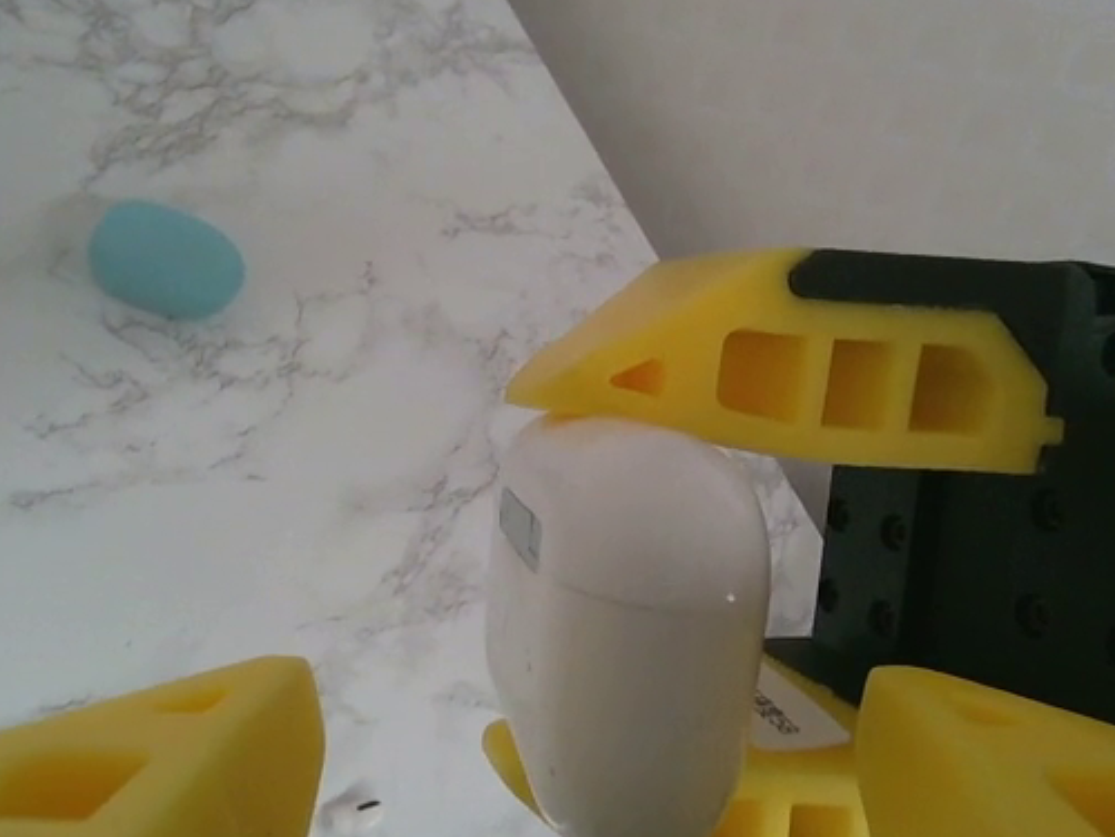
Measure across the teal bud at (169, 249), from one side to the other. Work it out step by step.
Actual size ≈ 4.5 cm
Edges: (149, 310), (182, 211)
Size in pixels = √((182 - 149)² + (310 - 211)²) = 104 px
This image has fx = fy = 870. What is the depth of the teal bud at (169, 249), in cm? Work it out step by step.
Depth = focal length · actual size / size in pixels = 870 · 4.5 / 104 = 37.6 cm
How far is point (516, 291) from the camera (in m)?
0.542
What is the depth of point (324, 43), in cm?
50.2
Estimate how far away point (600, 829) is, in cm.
8.2
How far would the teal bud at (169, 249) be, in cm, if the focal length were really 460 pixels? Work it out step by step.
Depth = focal length · actual size / size in pixels = 460 · 4.5 / 104 = 19.9 cm
